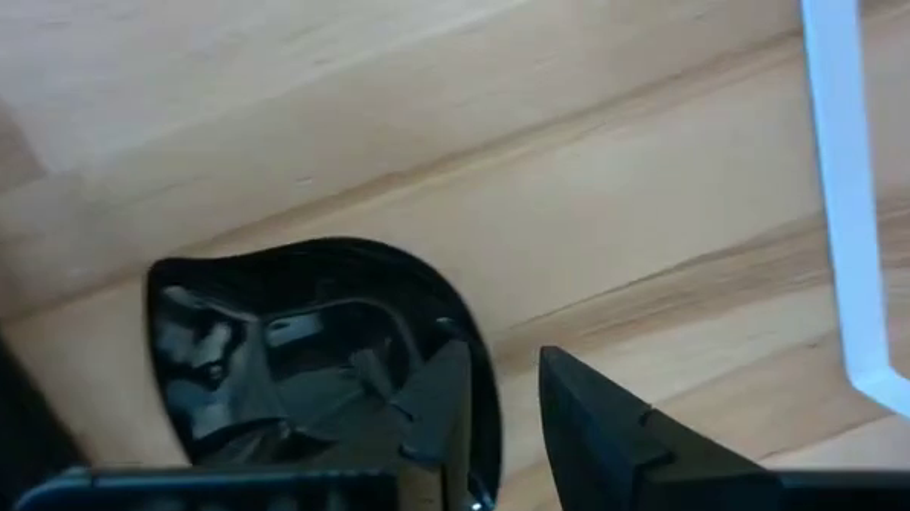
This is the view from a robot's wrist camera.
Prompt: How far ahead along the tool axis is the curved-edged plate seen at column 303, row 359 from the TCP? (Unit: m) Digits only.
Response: 0.029

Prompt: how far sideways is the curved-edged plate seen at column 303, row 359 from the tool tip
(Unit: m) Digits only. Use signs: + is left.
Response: 0.057

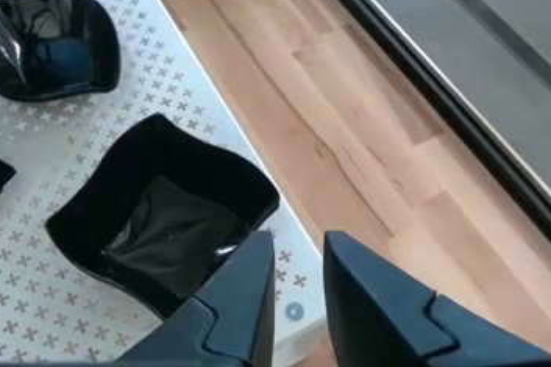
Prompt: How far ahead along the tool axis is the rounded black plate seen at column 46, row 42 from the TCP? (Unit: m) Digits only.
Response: 0.226

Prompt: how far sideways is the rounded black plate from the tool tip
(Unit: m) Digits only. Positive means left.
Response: 0.145

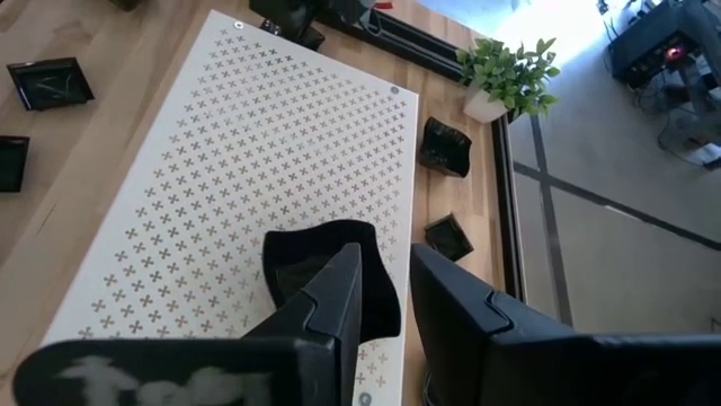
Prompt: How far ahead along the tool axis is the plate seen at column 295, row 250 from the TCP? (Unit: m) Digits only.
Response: 0.129

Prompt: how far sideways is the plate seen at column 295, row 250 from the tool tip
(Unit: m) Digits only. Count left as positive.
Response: 0.055

